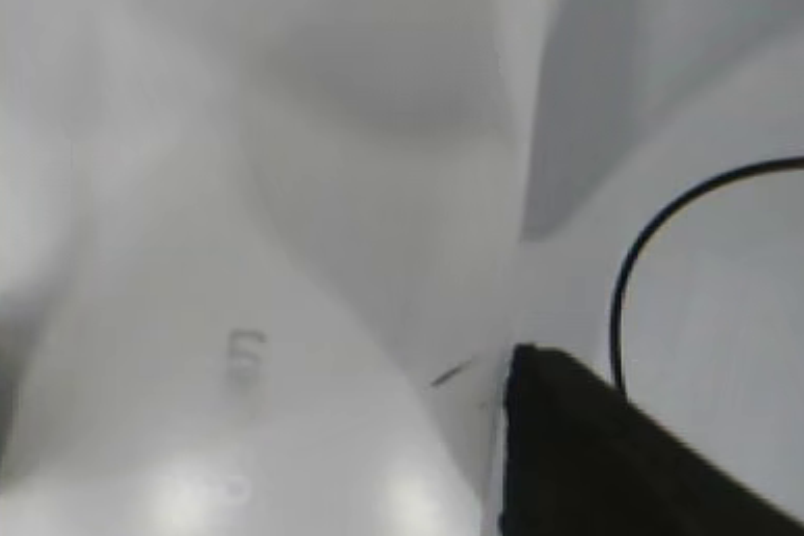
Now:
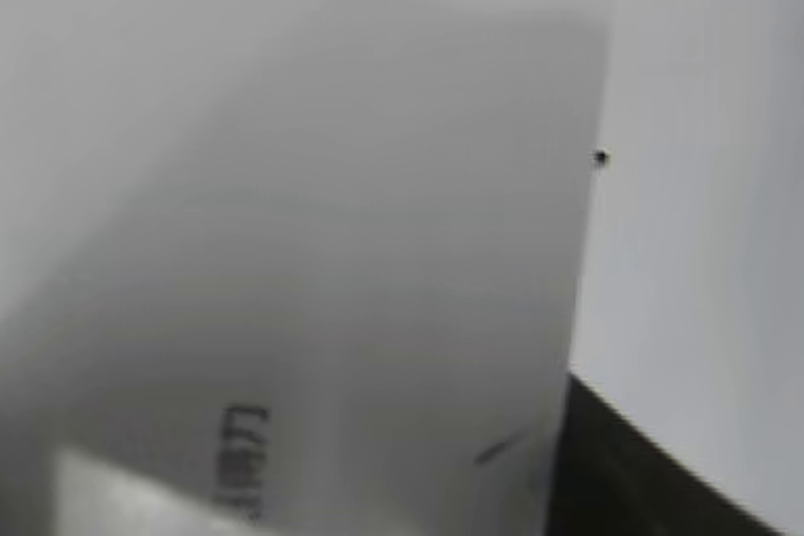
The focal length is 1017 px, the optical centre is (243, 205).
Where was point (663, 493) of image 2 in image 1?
on the gripper
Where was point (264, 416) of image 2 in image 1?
moved
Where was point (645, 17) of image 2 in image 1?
out of view
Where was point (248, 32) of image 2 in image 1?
out of view
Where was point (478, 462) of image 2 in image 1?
moved
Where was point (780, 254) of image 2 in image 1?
out of view
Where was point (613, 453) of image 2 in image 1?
on the gripper
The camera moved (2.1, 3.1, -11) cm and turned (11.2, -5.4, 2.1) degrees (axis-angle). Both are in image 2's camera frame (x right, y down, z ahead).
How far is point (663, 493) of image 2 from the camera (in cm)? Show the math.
Match in image 1: it moves with the camera, so can't triangulate
Depth ≈ 8.7 cm
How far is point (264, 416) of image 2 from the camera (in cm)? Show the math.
Match in image 1: it moved, so can't triangulate
Depth ≈ 9.6 cm
